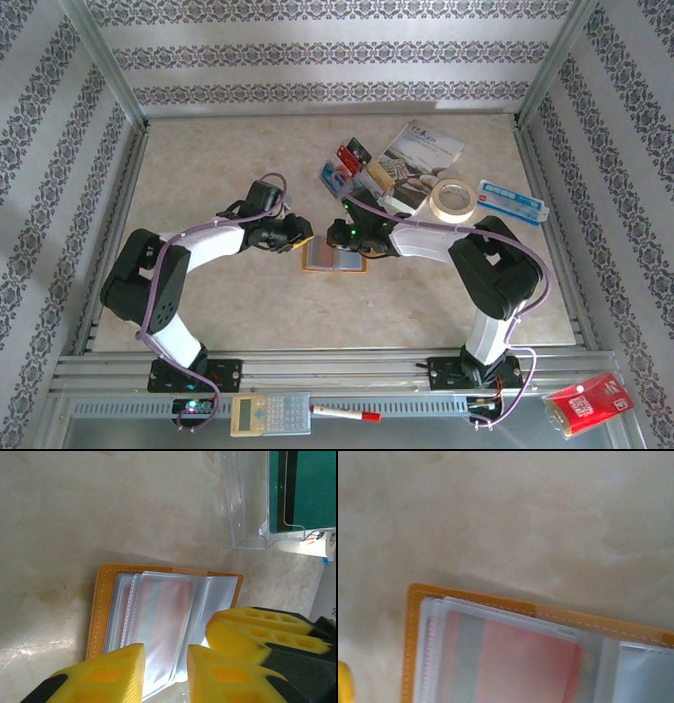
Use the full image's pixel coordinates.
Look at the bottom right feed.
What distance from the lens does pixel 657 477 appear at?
0.10 m

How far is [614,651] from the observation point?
10.0 centimetres

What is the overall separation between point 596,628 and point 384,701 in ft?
0.40

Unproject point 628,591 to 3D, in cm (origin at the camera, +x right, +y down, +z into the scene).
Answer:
(3.8, 0.5, 10.7)

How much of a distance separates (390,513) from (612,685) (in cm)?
12.8

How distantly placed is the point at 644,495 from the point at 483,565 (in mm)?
64

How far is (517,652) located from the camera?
0.12 m

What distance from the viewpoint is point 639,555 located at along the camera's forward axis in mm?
106

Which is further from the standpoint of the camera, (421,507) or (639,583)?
(421,507)

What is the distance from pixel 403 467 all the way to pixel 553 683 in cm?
12.0

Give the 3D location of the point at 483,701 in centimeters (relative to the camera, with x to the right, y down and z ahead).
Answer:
(-0.8, 4.7, 12.5)

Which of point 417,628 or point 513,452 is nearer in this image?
point 513,452

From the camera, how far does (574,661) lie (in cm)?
10.8

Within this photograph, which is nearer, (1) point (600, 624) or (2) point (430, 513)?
(1) point (600, 624)

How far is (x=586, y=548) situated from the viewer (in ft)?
0.38

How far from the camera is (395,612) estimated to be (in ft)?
0.54

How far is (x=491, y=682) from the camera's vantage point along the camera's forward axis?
0.12 meters
